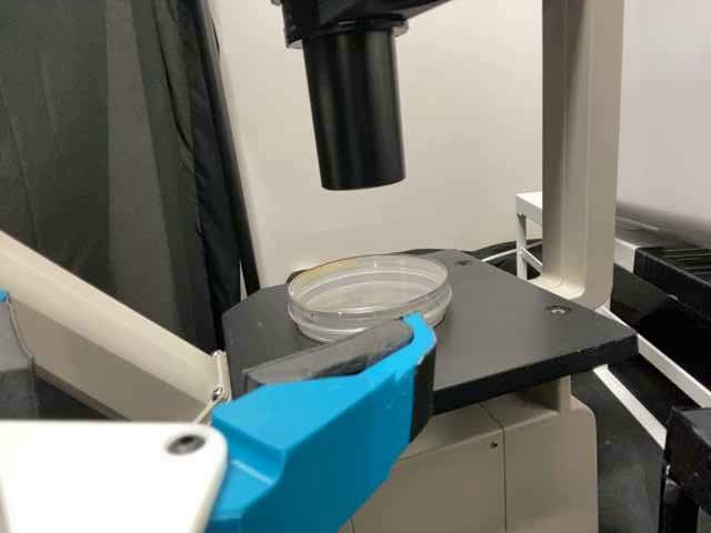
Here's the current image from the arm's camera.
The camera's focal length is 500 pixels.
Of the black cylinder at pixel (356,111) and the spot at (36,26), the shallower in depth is the black cylinder at pixel (356,111).
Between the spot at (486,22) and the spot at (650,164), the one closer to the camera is the spot at (650,164).
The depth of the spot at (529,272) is 737mm.
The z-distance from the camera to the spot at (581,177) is 309mm.
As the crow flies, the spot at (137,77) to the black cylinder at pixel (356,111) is 669mm.
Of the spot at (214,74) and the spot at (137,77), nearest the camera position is the spot at (137,77).
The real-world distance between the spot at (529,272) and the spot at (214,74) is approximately 633mm.
